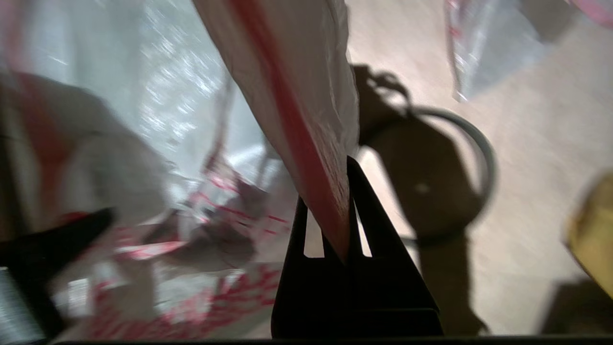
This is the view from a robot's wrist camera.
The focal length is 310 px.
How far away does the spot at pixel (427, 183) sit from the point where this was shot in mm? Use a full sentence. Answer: The spot at pixel (427, 183) lies at roughly 549mm from the camera.
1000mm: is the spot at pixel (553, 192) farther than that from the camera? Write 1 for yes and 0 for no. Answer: 0
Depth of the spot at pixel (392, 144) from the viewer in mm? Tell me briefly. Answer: The spot at pixel (392, 144) sits 535mm from the camera.
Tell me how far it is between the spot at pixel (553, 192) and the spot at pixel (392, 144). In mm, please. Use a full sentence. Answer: From the spot at pixel (553, 192) to the spot at pixel (392, 144) it is 289mm.
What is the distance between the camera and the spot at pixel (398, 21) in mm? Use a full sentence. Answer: Measured from the camera, the spot at pixel (398, 21) is 477mm away.
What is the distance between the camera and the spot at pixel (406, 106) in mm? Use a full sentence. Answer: From the viewpoint of this photo, the spot at pixel (406, 106) is 514mm away.
